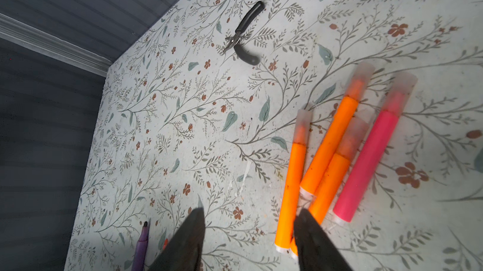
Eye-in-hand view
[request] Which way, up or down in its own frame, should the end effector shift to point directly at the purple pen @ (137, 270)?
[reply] Down.
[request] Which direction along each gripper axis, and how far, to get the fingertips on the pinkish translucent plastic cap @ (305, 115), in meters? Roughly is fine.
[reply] 0.06 m to the right; 0.02 m down; 0.13 m forward.
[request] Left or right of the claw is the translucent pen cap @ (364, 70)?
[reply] Right.
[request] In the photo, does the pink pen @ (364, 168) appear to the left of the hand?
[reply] No.
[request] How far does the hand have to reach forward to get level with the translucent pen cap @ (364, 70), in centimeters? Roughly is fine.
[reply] 12 cm.
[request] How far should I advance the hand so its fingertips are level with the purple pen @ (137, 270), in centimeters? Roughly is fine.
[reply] 11 cm.
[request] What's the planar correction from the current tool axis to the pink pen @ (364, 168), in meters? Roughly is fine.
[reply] 0.10 m to the right; 0.03 m down.
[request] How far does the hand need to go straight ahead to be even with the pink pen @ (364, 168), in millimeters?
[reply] 66 mm.
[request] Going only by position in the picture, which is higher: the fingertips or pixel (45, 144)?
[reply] Pixel (45, 144).
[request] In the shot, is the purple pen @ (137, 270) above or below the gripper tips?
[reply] Below.
